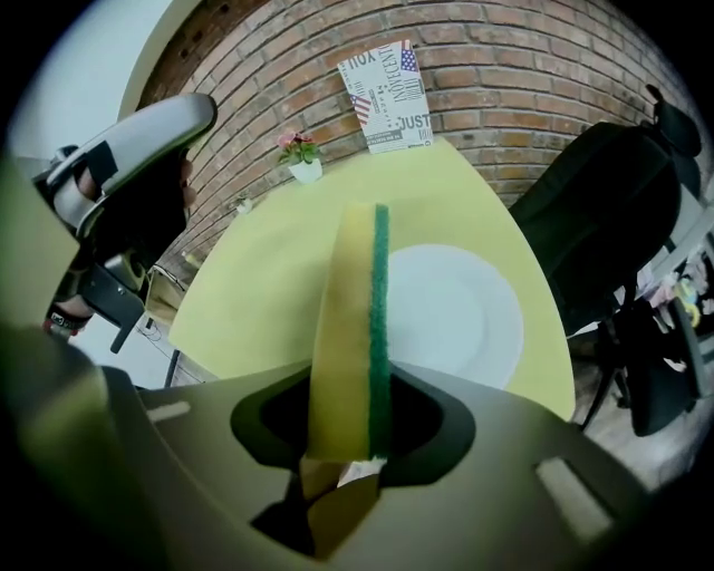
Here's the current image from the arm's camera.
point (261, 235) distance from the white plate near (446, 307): 41 cm
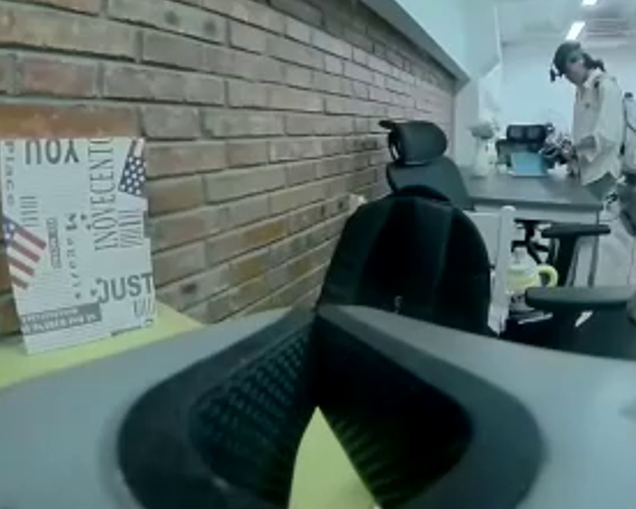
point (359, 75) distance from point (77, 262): 97 cm
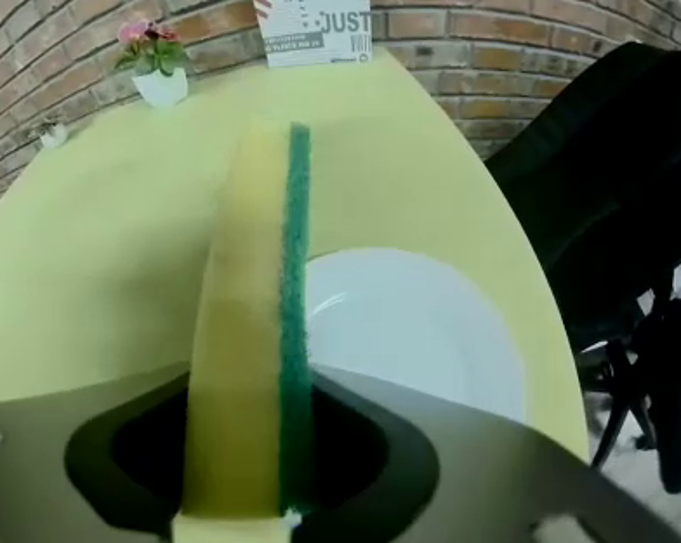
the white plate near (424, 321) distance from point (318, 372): 7 cm
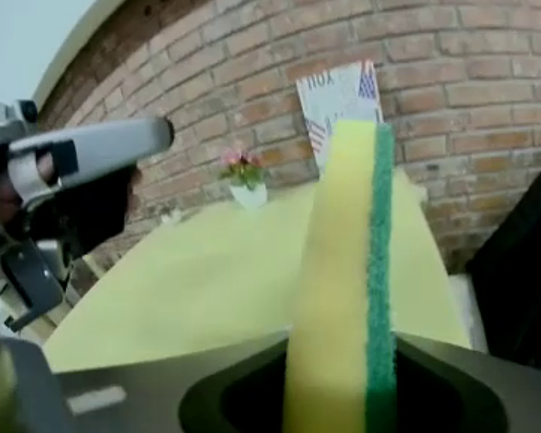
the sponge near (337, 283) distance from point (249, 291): 25 cm
